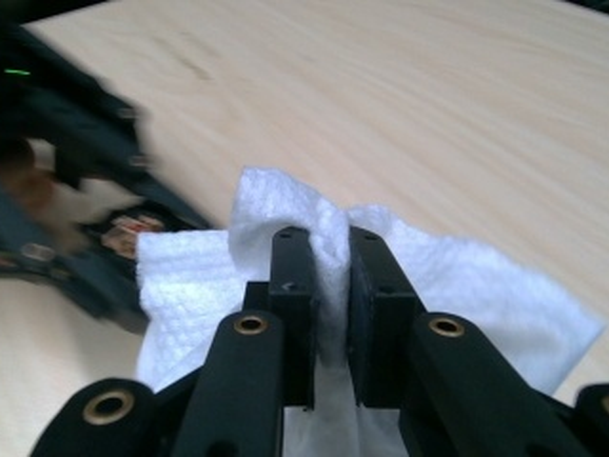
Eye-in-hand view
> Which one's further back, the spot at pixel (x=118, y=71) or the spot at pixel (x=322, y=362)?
The spot at pixel (x=118, y=71).
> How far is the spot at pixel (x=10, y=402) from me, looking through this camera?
About 15.8 centimeters.
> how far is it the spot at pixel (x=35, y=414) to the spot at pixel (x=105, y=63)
About 28.3 centimeters.
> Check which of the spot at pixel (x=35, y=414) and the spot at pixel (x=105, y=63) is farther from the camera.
The spot at pixel (x=105, y=63).
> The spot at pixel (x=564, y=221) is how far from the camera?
About 22.2 centimeters.
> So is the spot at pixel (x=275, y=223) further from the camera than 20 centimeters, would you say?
No.
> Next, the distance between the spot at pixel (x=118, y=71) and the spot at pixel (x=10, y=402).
About 26.1 centimeters.
